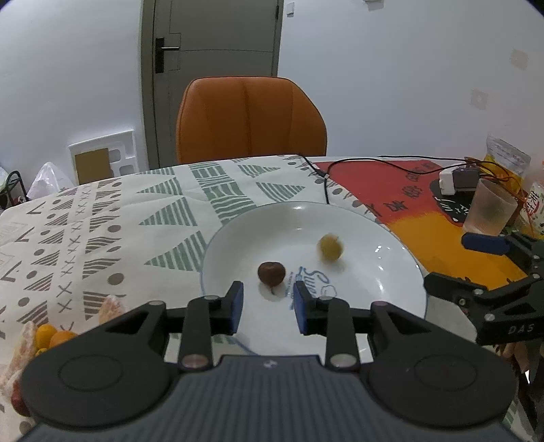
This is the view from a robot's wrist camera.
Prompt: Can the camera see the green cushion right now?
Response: No

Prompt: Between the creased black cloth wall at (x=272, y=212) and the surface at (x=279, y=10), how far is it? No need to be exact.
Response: There isn't a creased black cloth wall in this view.

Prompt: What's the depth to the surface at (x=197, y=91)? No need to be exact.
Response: About 60 cm from the camera.

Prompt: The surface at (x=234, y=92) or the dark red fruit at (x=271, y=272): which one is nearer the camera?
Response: The dark red fruit at (x=271, y=272) is nearer the lens.

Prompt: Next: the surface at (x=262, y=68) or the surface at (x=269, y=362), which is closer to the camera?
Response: I'd say the surface at (x=269, y=362).

